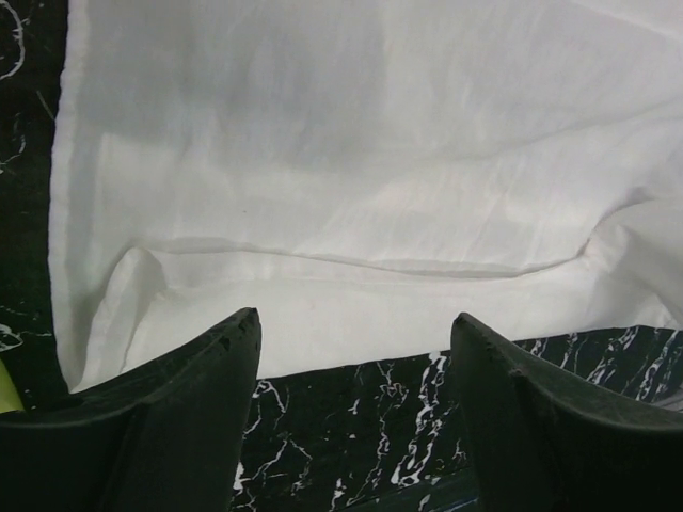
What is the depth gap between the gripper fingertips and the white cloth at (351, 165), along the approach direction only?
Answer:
about 0.130 m
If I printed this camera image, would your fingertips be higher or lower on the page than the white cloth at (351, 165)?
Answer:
lower
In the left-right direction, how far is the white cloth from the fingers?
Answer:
0.003 m to the left
